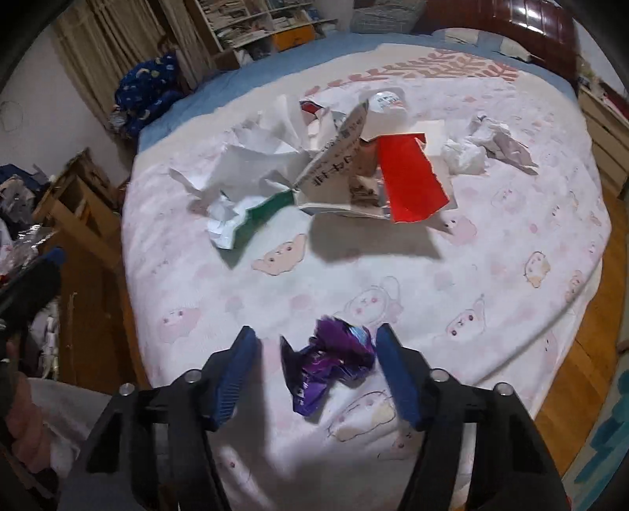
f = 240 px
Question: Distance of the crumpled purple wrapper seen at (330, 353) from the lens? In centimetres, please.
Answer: 10.0 cm.

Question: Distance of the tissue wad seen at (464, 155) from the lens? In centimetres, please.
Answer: 16.8 cm.

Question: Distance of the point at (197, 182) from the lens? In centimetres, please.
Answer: 16.7 cm.

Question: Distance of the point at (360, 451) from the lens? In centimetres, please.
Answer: 8.9 cm.

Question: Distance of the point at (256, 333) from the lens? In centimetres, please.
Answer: 12.4 cm.

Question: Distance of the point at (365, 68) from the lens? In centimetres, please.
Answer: 48.7 cm.

